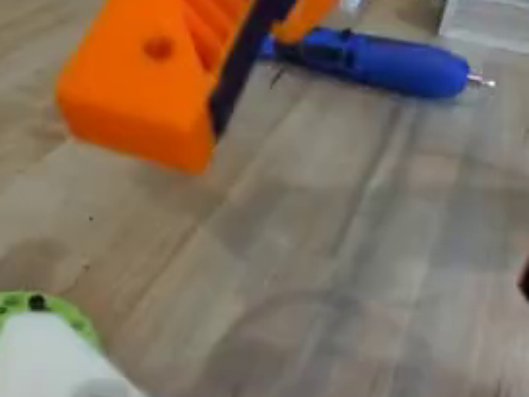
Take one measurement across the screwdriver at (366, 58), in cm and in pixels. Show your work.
Real size ≈ 4.4 cm
Edge pixels: (362, 84), (370, 36)
Apparent size = √((370 − 362)² + (84 − 36)²) = 49 px
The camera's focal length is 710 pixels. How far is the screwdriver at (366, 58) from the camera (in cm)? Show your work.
Depth = focal length × real size ÷ apparent size = 710 × 4.4 ÷ 49 = 63.8 cm
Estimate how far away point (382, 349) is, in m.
0.398
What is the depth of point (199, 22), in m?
0.189
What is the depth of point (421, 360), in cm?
39.4
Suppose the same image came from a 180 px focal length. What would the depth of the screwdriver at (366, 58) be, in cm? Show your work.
Depth = focal length × real size ÷ apparent size = 180 × 4.4 ÷ 49 = 16.2 cm
